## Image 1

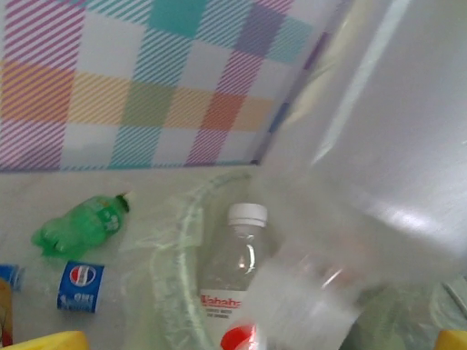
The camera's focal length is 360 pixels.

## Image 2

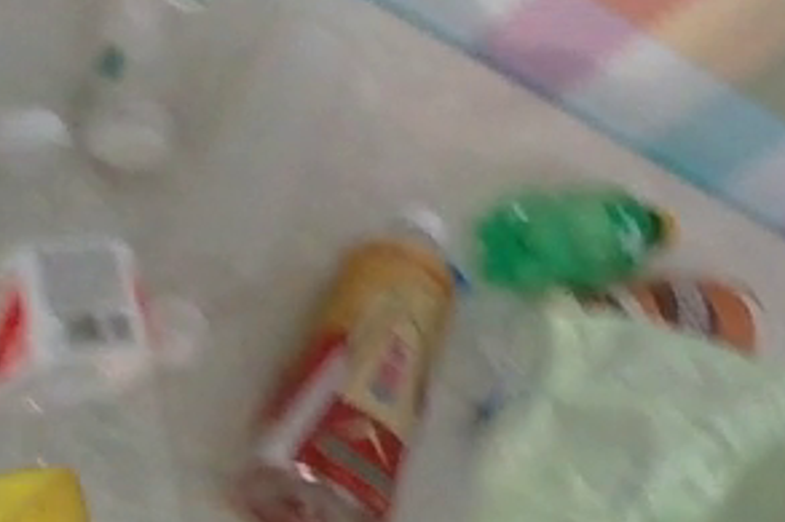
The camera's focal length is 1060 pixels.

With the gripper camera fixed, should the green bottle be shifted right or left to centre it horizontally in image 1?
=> right
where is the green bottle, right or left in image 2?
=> right
